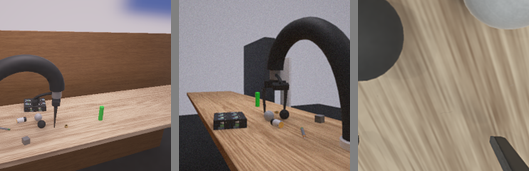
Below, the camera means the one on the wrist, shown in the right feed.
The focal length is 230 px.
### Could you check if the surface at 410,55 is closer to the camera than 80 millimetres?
no

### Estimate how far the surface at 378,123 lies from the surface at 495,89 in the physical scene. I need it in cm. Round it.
8 centimetres

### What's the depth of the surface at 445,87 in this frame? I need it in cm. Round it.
15 centimetres

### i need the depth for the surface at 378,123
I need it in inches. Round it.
6 inches

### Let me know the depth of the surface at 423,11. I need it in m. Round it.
0.12 metres

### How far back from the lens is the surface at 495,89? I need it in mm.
152 millimetres

